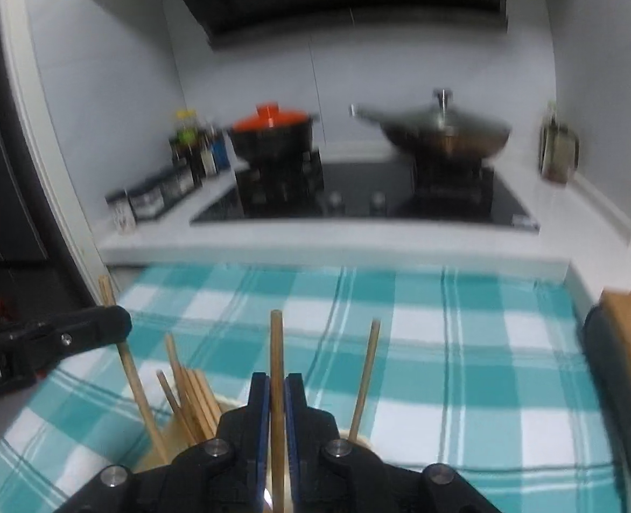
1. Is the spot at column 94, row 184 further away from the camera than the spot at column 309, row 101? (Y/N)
N
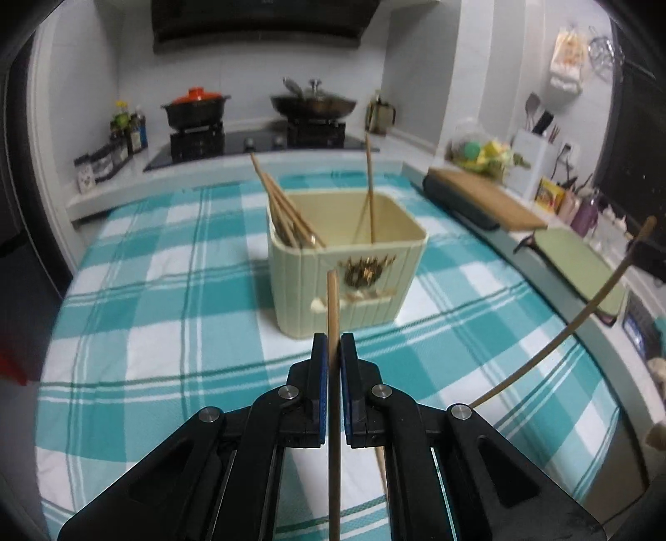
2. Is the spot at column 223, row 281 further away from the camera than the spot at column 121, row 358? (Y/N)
Y
